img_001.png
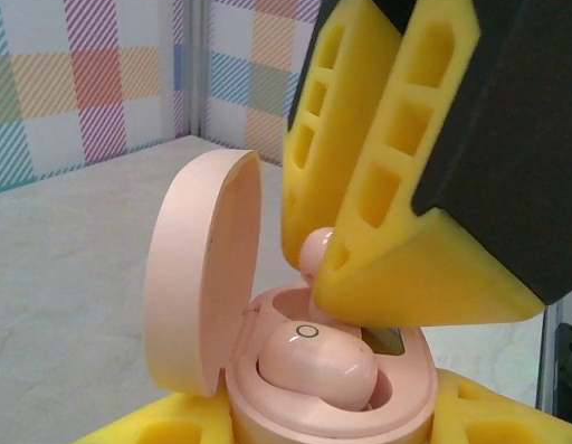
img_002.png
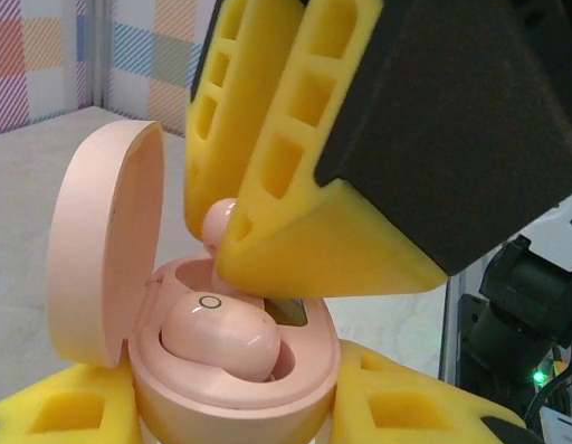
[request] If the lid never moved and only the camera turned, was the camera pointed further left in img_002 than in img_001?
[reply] no
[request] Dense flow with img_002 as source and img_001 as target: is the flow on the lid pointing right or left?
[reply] right
